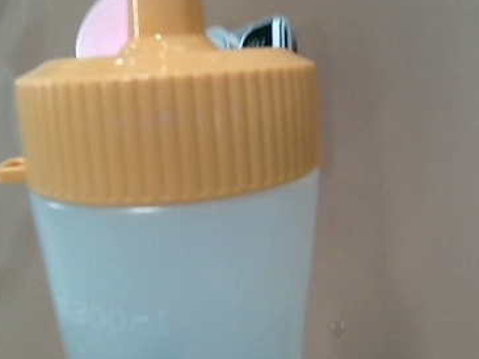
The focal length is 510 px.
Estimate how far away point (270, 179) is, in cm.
7.5
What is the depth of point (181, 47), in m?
0.08
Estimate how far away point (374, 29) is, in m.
0.42
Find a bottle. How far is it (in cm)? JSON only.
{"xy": [167, 168], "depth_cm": 6.9}
